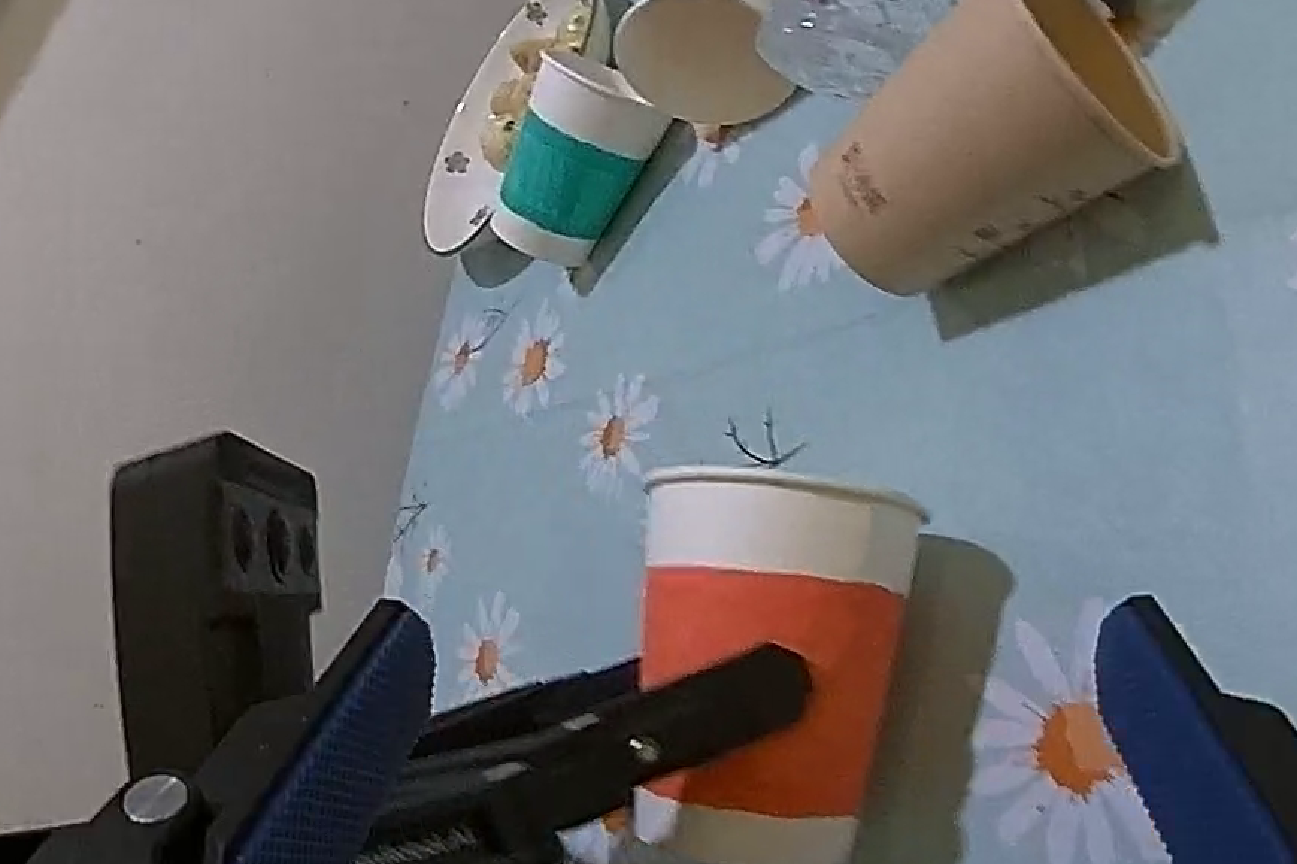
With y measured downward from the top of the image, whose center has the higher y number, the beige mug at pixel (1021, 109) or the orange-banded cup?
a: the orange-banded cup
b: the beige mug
a
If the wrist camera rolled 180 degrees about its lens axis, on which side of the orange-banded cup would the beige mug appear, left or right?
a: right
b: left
b
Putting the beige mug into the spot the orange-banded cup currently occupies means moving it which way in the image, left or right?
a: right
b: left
b
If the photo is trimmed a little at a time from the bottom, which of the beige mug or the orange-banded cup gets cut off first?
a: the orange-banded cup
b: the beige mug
a
